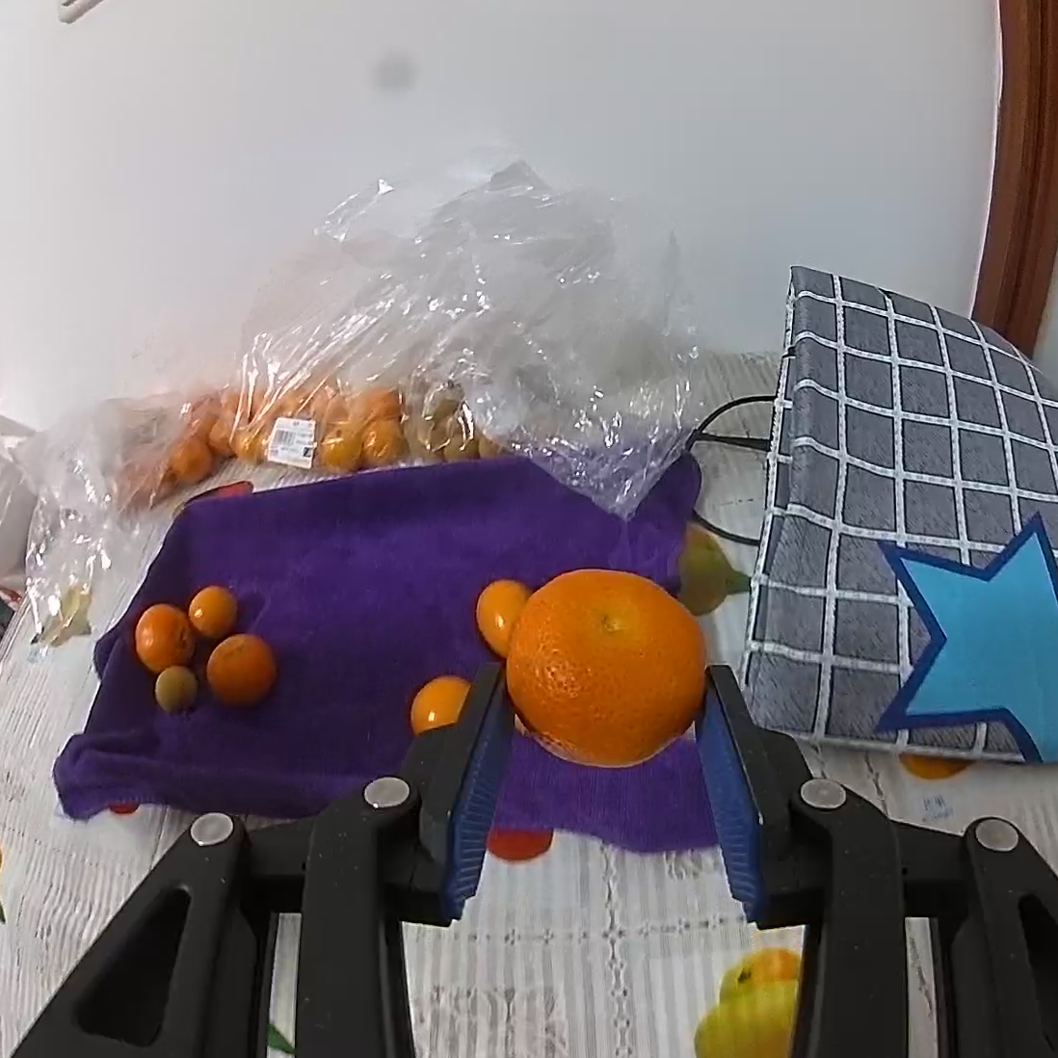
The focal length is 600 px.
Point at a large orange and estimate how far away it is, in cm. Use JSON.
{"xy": [605, 659], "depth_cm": 10.3}
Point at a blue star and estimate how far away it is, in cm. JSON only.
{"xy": [1018, 655], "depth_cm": 24.0}
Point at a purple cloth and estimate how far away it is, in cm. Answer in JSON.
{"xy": [359, 576], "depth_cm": 34.2}
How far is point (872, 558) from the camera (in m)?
0.298
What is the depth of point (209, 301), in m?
0.438
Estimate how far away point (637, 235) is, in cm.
44.2
